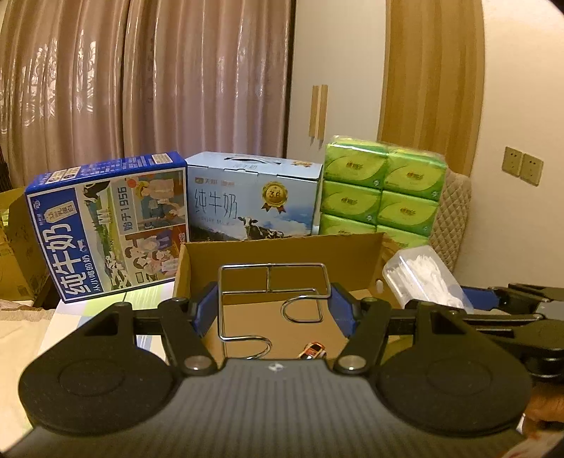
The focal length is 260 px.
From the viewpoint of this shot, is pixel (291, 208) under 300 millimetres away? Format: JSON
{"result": false}
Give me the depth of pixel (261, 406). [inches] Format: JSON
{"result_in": 1.8}
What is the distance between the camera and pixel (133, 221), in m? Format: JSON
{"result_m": 0.378}
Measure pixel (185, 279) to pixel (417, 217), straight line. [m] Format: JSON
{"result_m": 0.463}
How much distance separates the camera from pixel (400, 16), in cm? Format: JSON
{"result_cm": 48.5}
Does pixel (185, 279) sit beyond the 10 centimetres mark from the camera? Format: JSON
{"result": true}
